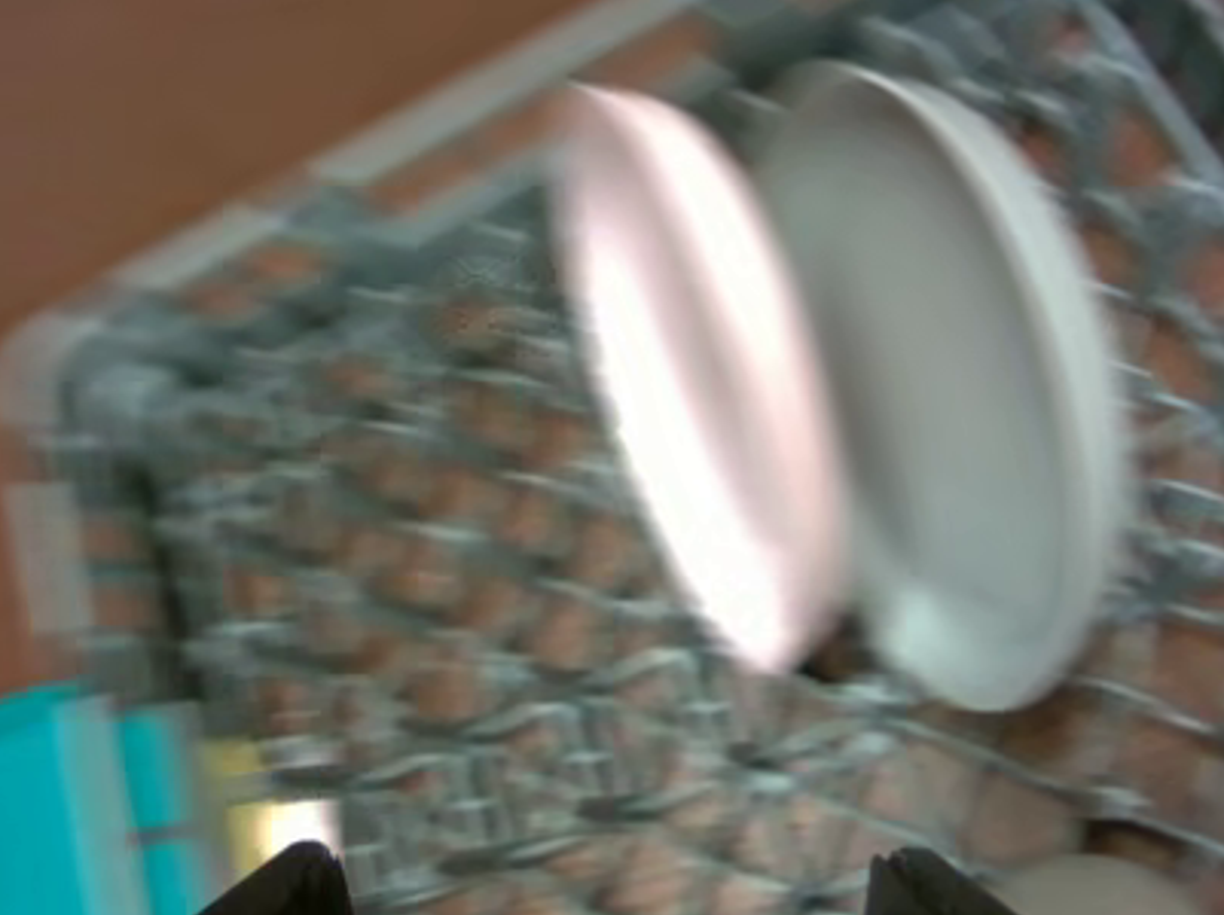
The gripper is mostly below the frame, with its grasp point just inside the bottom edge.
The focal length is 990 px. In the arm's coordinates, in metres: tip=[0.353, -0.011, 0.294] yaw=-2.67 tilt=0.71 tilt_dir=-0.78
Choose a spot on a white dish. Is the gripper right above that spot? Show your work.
White dish: pixel (929, 239)
Spot straight below the gripper: (816, 811)
Error right in the picture: about 0.046 m
Error up in the picture: about 0.153 m
Picture right, in the arm's axes = (cos(yaw), sin(yaw)) = (cos(-2.67), sin(-2.67)) = (-0.891, -0.454)
Picture up, in the arm's axes = (-sin(yaw), cos(yaw)) = (0.454, -0.891)
Move = error right * picture right + error up * picture up = 0.046 * (-0.891, -0.454) + 0.153 * (0.454, -0.891) = (0.028, -0.157) m
New position = tip + move = (0.353, -0.011) + (0.028, -0.157) = (0.381, -0.168) m
Length of the move = sqrt(0.028^2 + (-0.157)^2) = 0.159 m
Lined up (within 0.02 m)? 0.159 >= 0.02, so no
